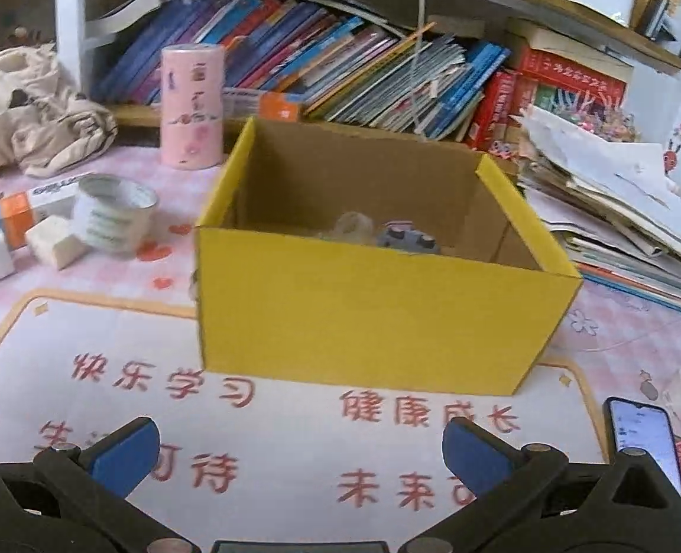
The spot at pixel (347,266) closer than 6 inches to the lens?
no

depth of the spot at pixel (487,305)
I need it in inches.
10.5 inches or so.

what is the distance from camera to the spot at pixel (508,263) minus the distance to the spot at pixel (338,328)
I need it in inches.
The spot at pixel (508,263) sits 3.2 inches further back.

What's the z-distance of the spot at pixel (650,434) from the camera in inches?
The spot at pixel (650,434) sits about 11.7 inches away.

farther from camera: the spot at pixel (291,381) or the spot at pixel (233,279)?
Farther: the spot at pixel (291,381)

Please compute the straight-line distance between the spot at pixel (347,266) and the spot at pixel (487,305). I need it in inches.
Estimated: 3.7 inches.

Please give distance of the spot at pixel (338,328) from the spot at pixel (650,434). I need it in inches.
11.6 inches

